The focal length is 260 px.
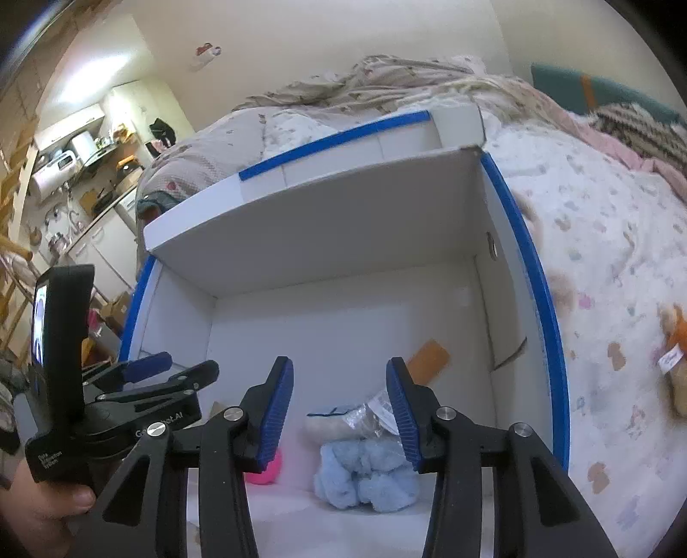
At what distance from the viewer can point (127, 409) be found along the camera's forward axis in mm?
99

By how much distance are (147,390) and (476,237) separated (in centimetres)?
27.3

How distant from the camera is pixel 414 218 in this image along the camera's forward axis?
0.644 feet

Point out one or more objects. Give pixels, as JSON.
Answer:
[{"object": "bedspread", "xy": [601, 241]}]

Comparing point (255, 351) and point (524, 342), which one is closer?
point (524, 342)

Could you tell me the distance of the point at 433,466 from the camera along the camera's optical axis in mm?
63

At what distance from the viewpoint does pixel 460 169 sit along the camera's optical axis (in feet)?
0.490

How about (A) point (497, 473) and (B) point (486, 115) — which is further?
(B) point (486, 115)

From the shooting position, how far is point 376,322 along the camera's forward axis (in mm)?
244

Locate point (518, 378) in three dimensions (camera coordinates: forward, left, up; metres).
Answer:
(0.127, -0.106, -0.048)

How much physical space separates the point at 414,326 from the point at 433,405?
0.151 m

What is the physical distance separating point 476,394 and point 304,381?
157 millimetres

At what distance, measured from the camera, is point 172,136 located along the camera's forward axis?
2.363m

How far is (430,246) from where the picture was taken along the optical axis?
0.225 metres

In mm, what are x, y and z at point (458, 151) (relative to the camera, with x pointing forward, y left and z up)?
(138, -75, 93)

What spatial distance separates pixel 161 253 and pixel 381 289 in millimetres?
248

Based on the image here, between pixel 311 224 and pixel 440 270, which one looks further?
pixel 440 270

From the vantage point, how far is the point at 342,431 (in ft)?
0.570
